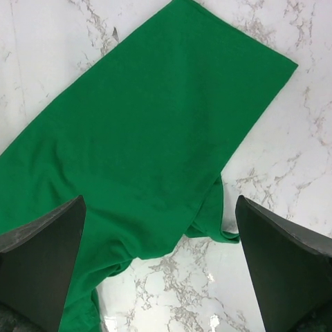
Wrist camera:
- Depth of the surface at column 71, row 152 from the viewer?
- 30.8 centimetres.
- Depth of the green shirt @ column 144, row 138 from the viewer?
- 30.2 centimetres.
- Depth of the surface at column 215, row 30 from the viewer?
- 28.4 centimetres.
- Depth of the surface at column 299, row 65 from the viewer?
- 28.5 centimetres.
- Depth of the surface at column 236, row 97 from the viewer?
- 29.2 centimetres.
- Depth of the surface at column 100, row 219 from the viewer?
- 31.0 centimetres.
